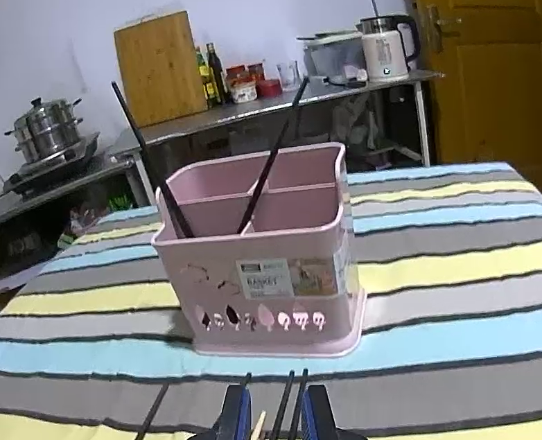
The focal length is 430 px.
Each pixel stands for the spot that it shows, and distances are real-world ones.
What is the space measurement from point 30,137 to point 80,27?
0.55 meters

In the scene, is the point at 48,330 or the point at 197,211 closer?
the point at 197,211

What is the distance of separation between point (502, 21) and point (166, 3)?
137.4 cm

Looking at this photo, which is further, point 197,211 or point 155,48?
point 155,48

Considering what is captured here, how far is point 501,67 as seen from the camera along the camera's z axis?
154.3cm

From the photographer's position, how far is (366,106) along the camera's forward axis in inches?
67.77

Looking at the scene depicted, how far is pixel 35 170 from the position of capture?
1287 mm

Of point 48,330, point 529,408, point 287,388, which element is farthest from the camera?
point 48,330

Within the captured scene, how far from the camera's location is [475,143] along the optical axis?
1.65 m

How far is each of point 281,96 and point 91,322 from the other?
127.4 cm

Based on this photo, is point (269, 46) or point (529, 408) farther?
point (269, 46)

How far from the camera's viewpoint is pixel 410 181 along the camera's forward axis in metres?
0.60

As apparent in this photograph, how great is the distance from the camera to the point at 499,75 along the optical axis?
1.55m

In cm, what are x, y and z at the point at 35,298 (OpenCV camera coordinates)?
(-33.0, 9.9, 52.4)

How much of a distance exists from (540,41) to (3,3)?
7.599 feet

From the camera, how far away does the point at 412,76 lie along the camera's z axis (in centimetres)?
138.8

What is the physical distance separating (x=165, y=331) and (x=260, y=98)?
52.59 inches

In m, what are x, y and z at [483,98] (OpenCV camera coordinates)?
(0.872, -0.540, 1.580)

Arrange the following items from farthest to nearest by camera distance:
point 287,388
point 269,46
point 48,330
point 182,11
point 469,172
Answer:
1. point 269,46
2. point 182,11
3. point 469,172
4. point 48,330
5. point 287,388

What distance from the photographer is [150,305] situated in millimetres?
437

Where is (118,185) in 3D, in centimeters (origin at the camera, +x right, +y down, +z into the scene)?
(-51.1, -12.8, 137.5)

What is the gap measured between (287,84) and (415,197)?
1.29 metres

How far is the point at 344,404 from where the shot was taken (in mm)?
266
